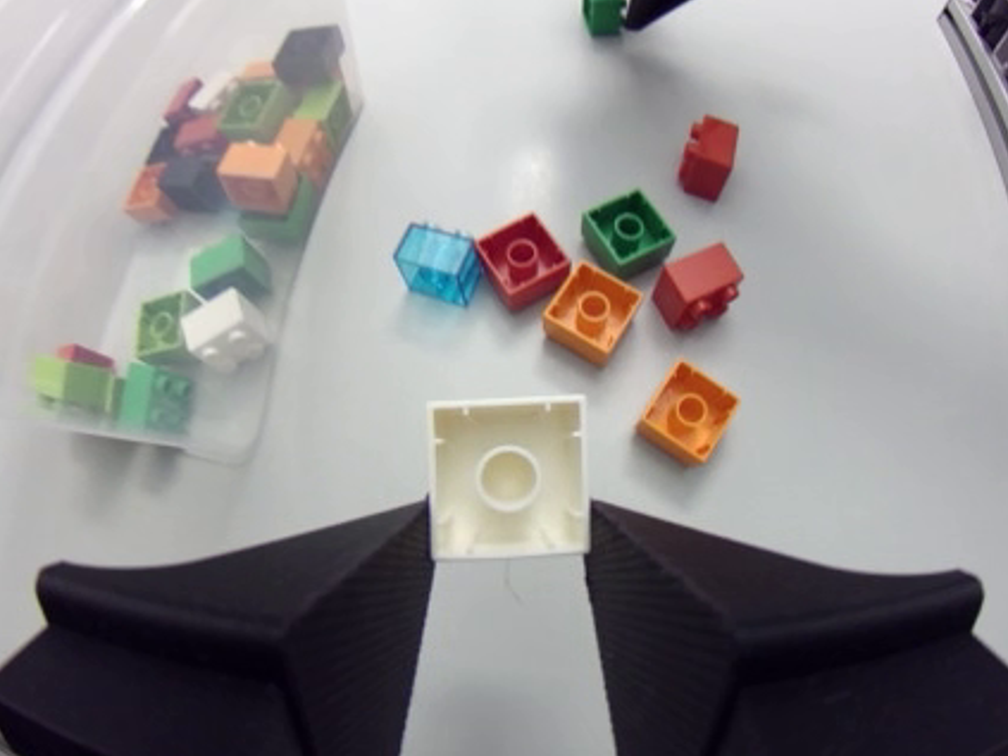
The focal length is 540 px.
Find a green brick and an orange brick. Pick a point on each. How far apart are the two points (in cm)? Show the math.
Green brick: pixel (630, 239), depth ≈ 23.2 cm
Orange brick: pixel (587, 315), depth ≈ 23.3 cm
Difference in the image plane ≈ 4.0 cm
Depth difference = 23.3 - 23.2 = 0.1 cm
Straight-line distance = √(difference in the image plane² + depth difference²) = √(4.0² + 0.1²) = 4.0 cm
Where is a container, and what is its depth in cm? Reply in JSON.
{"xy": [106, 53], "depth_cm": 21.3}
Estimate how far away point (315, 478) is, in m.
0.229
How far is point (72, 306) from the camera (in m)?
0.106
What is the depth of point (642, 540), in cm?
7.3
